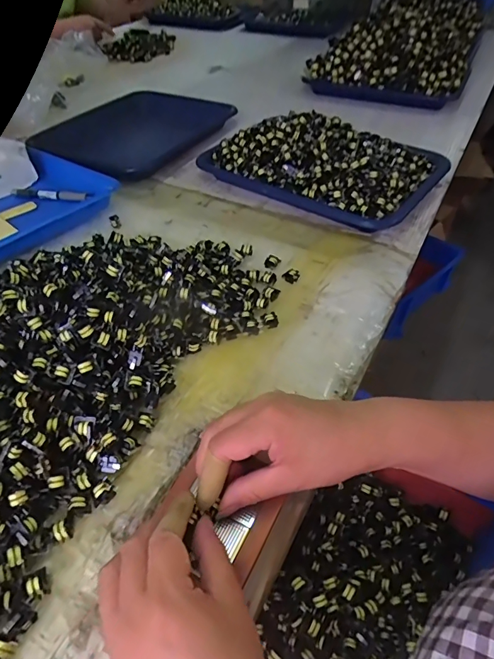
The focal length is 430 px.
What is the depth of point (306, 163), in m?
0.62
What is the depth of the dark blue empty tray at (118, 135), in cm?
79.5
